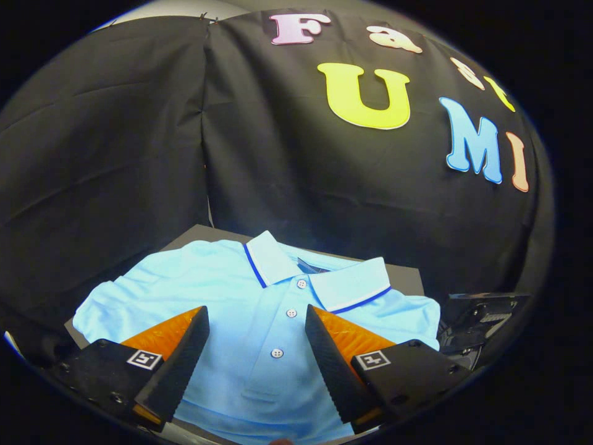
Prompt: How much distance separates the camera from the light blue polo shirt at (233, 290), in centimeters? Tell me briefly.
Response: About 17.8 cm.

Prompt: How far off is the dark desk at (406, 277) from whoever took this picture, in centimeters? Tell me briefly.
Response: I'd say 26.0 cm.

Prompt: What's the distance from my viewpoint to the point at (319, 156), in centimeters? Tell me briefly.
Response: Roughly 67.2 cm from the viewpoint.

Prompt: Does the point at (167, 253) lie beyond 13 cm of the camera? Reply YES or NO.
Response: YES.

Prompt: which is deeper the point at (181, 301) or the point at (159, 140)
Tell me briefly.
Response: The point at (159, 140), it's more distant.

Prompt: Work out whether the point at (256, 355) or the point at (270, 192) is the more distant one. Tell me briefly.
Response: Probably the point at (270, 192).

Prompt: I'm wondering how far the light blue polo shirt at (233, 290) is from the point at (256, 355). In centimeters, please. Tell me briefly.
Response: About 7.9 cm.

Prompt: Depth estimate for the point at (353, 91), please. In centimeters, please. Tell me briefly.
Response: Looks like 53.5 cm.

